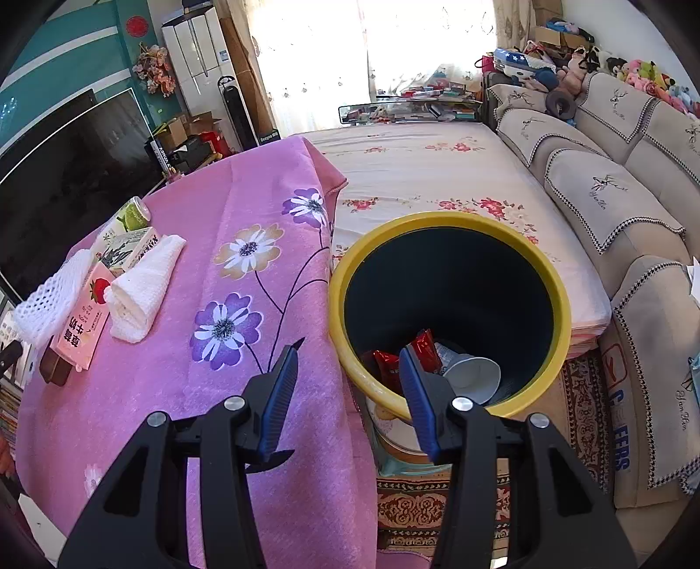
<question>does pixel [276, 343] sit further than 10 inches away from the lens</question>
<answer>no</answer>
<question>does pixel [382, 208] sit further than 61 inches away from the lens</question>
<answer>no</answer>
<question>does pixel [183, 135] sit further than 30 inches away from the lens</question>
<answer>yes</answer>
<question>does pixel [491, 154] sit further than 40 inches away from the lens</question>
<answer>yes</answer>
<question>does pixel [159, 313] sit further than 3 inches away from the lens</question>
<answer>yes</answer>
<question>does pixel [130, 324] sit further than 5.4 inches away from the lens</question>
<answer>yes</answer>
